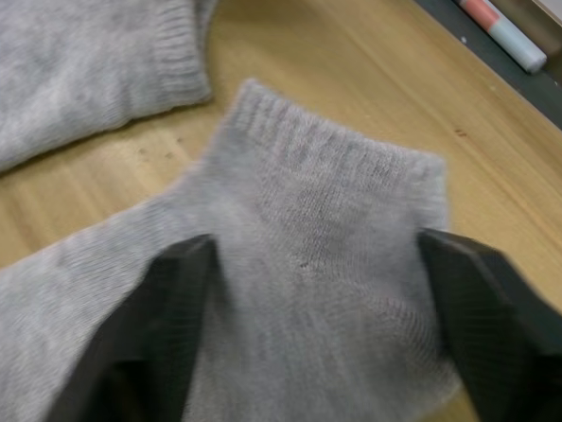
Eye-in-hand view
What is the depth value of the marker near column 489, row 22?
From the viewpoint of this photo, the marker near column 489, row 22 is 35.5 in away.

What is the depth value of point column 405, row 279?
From the viewpoint of this photo, point column 405, row 279 is 4.0 in away.

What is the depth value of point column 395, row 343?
From the viewpoint of this photo, point column 395, row 343 is 3.7 in away.

